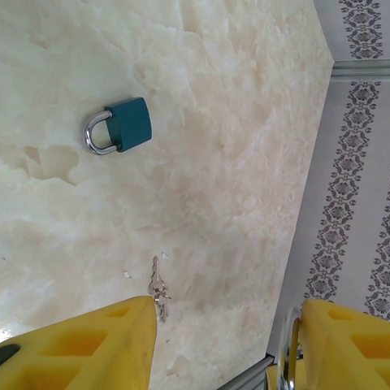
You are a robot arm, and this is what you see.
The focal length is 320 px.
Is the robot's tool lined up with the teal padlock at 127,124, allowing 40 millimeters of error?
No
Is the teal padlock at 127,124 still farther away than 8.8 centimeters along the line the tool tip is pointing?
Yes
